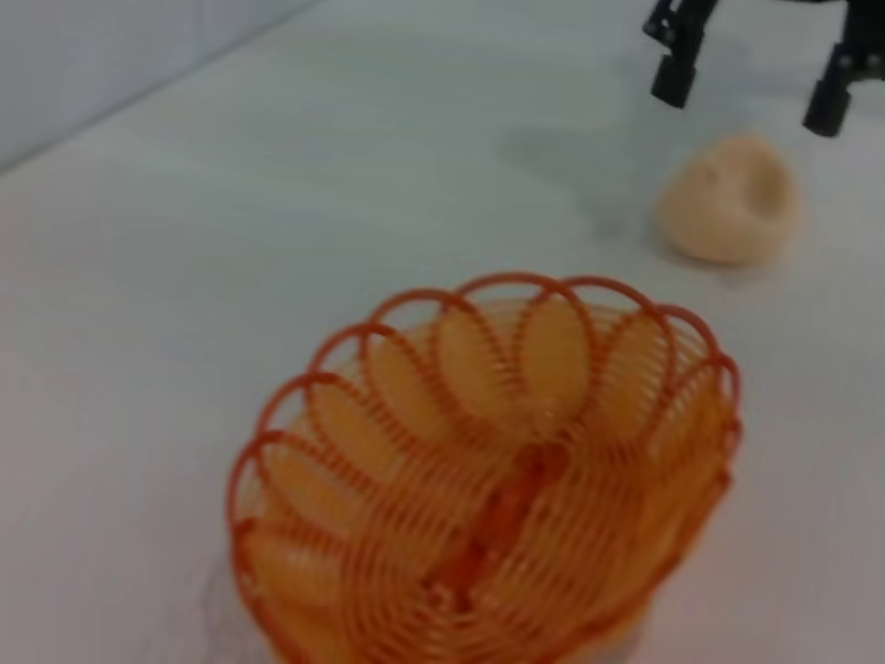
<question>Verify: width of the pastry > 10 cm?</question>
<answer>No</answer>
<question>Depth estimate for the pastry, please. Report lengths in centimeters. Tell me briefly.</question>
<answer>Maybe 47.3 cm.</answer>
